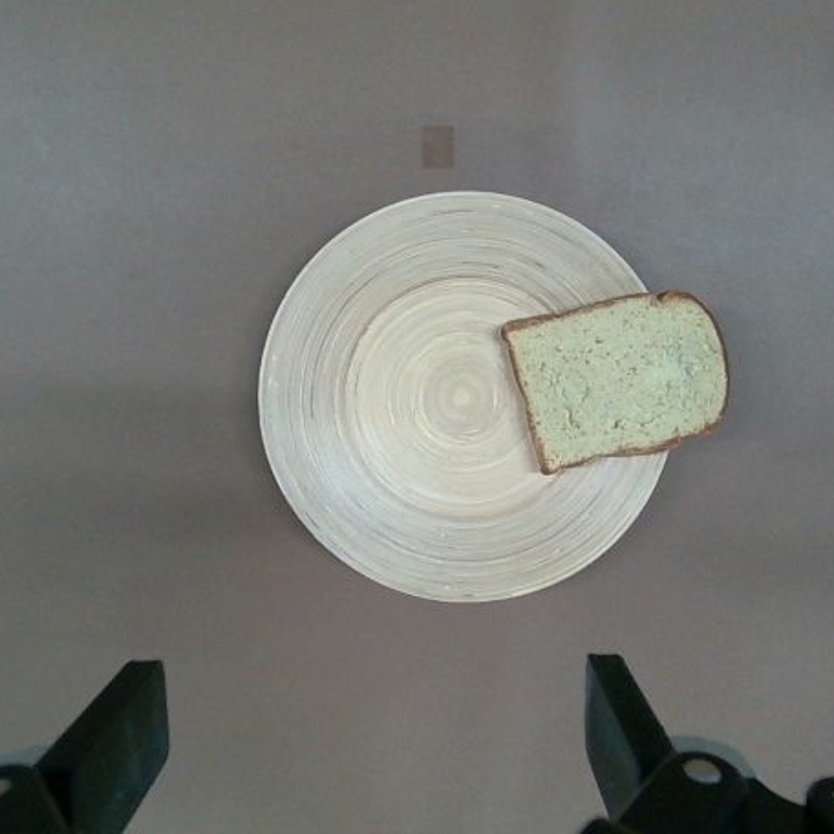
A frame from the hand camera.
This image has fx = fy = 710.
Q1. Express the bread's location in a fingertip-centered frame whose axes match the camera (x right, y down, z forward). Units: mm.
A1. (146, -77, 327)

